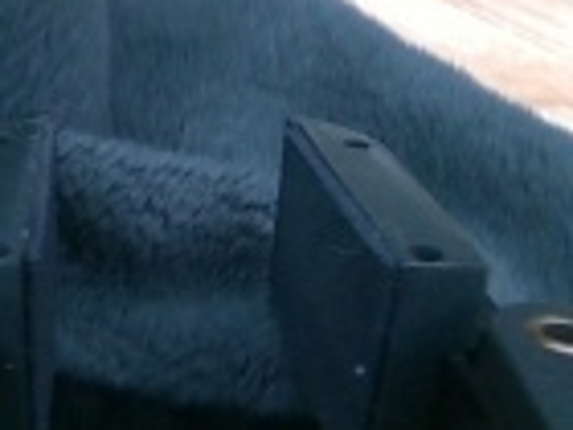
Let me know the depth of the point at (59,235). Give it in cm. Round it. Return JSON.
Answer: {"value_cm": 10}
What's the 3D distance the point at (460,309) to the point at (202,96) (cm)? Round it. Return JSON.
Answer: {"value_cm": 7}
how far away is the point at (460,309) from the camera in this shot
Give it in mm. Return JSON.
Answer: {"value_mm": 77}
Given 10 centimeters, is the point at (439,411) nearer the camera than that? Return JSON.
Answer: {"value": true}
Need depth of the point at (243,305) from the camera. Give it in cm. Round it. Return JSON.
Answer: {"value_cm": 11}
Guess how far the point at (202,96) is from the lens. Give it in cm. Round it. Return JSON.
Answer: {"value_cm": 13}
